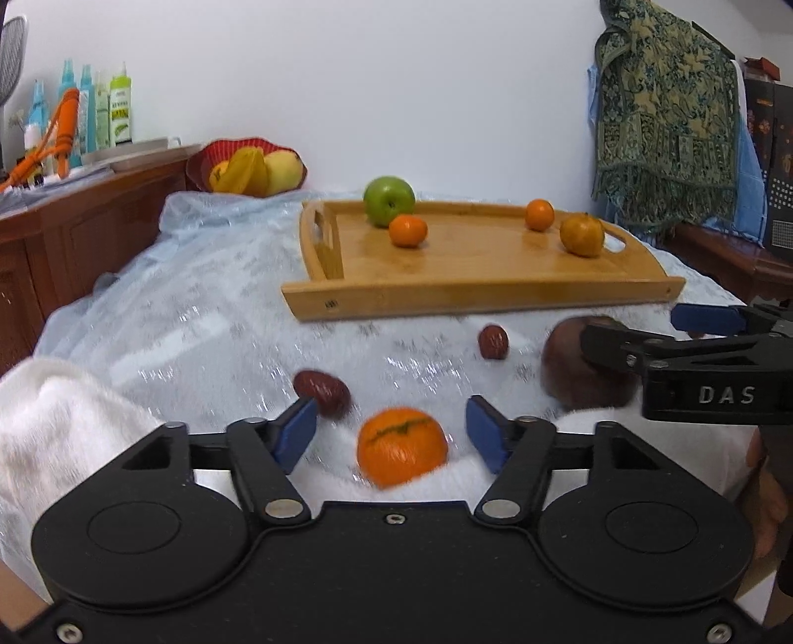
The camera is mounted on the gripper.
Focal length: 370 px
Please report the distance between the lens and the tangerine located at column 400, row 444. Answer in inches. Close to 5.5 in.
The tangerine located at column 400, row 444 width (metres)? About 0.037 m, judging by the image.
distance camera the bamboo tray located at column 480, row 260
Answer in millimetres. 338 mm.
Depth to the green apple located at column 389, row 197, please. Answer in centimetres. Approximately 38.3 cm.
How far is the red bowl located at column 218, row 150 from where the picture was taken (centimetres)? The depth is 60.2 cm.
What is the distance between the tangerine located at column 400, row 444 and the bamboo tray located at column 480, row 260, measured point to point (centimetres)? Around 23.5 cm.
